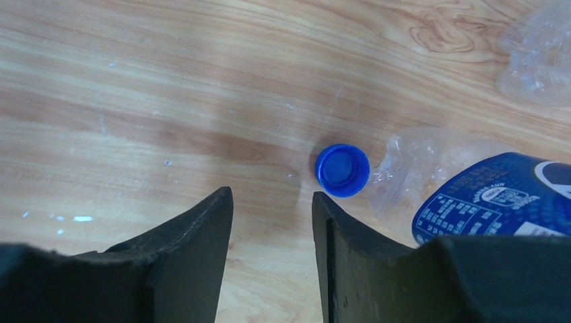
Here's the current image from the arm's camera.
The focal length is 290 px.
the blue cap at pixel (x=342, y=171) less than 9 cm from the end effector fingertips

yes

